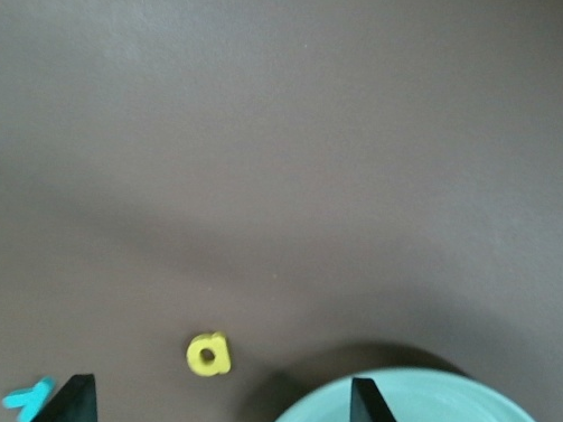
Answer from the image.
1. Distance of point (x=83, y=35) from the lens (centimetres)? A rough figure will do.
24 cm
2. Estimate how far point (x=256, y=110) lies from point (x=374, y=112) in the physical scene. Answer in centimetres. A rough figure will do.
7 cm
3. Locate a green plate and estimate the distance from the camera (centimetres).
(x=466, y=416), 26 cm
